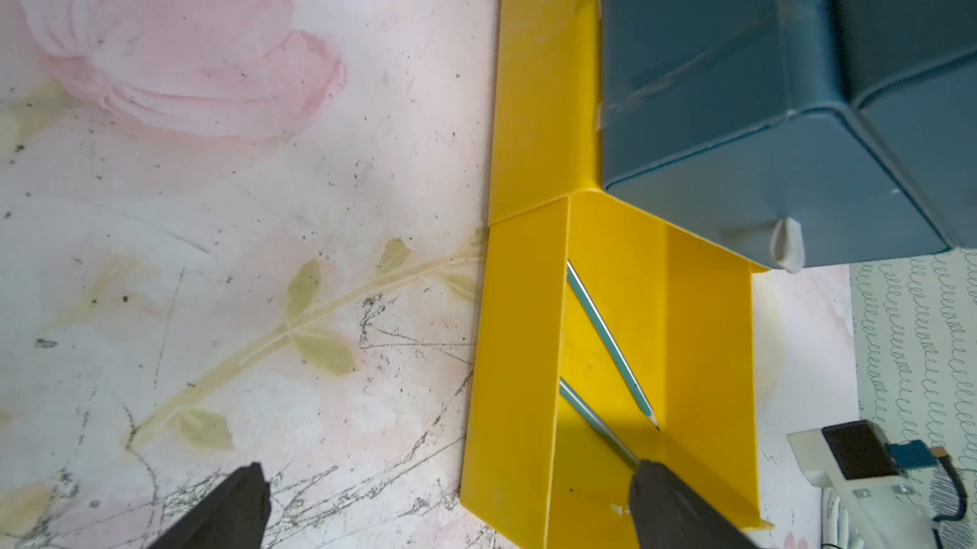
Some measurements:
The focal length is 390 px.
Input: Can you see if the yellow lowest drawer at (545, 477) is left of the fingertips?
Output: No.
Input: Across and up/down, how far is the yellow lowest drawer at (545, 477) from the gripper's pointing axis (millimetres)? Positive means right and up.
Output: (37, -49)
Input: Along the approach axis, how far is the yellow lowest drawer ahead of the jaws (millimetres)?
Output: 39
